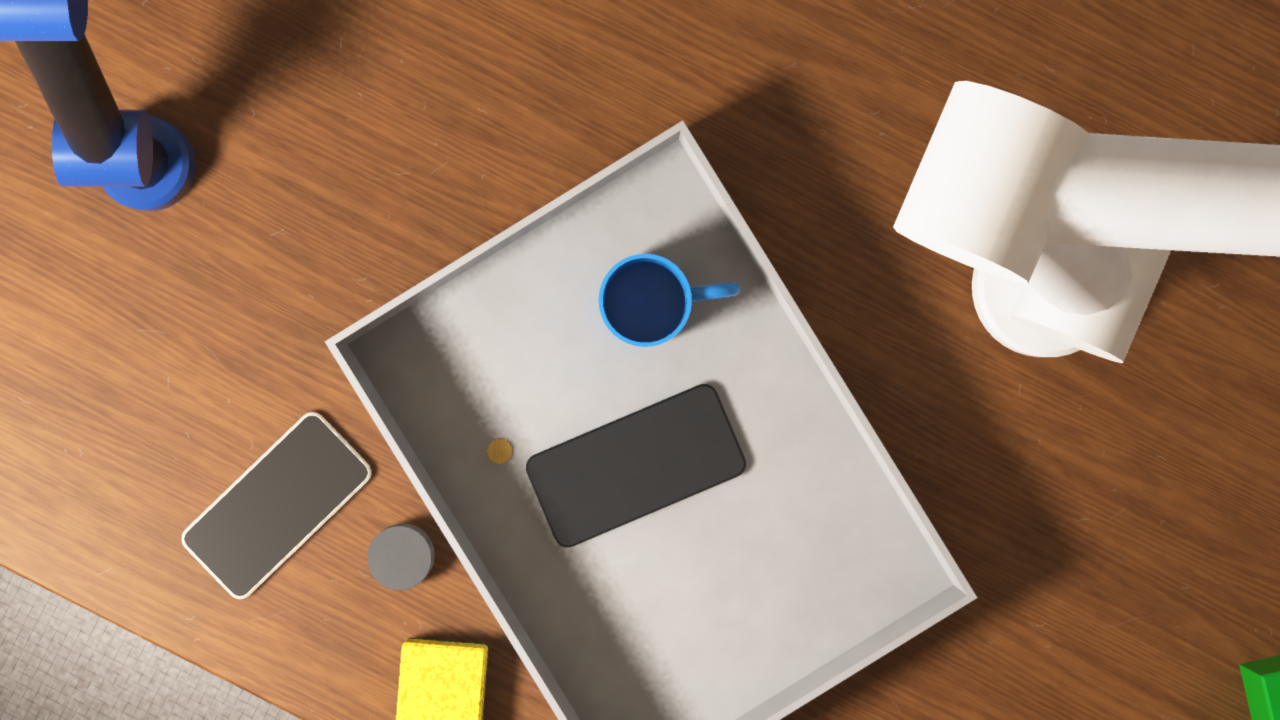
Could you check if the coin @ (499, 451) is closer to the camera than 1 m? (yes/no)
no

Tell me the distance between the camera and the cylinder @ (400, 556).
1.69 m

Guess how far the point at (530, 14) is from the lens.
1.71 m

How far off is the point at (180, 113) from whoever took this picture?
1.71 m

